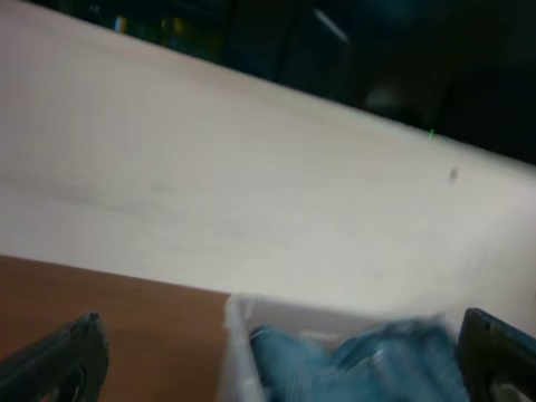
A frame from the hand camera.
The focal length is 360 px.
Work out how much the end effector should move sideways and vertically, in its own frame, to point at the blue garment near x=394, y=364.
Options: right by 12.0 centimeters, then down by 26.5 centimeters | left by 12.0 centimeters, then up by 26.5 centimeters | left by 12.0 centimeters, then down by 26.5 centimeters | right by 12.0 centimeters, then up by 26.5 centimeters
right by 12.0 centimeters, then down by 26.5 centimeters
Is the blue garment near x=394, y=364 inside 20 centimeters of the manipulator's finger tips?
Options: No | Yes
No
